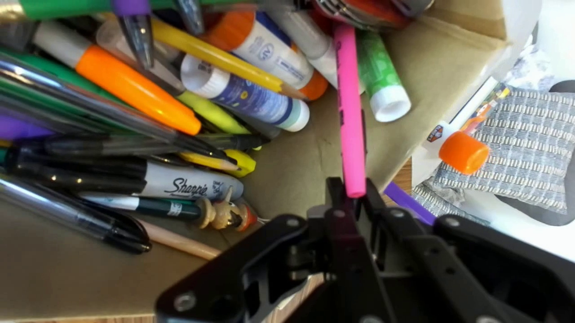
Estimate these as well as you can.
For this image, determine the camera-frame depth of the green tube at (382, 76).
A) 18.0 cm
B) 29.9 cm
A
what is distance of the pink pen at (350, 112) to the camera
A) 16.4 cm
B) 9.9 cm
A
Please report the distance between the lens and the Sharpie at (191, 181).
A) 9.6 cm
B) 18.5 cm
B
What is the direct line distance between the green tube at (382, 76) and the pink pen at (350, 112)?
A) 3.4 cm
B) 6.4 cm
A
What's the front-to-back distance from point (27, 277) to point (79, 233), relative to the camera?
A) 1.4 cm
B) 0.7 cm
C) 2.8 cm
C
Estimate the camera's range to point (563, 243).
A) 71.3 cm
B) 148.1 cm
B
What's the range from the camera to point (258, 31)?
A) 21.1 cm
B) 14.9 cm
B
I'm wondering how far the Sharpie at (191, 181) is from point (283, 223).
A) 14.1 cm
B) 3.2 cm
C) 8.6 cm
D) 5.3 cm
C
